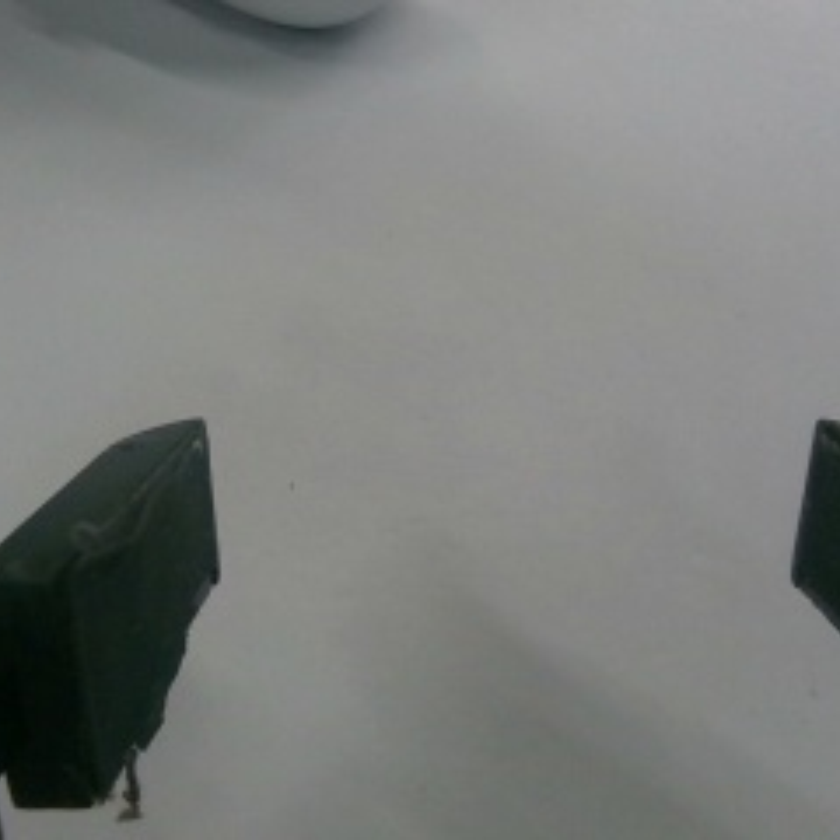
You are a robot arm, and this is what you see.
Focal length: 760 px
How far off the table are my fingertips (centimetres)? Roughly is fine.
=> 4 centimetres
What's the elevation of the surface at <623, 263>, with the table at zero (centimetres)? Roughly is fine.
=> 0 centimetres
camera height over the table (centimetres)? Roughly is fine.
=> 14 centimetres
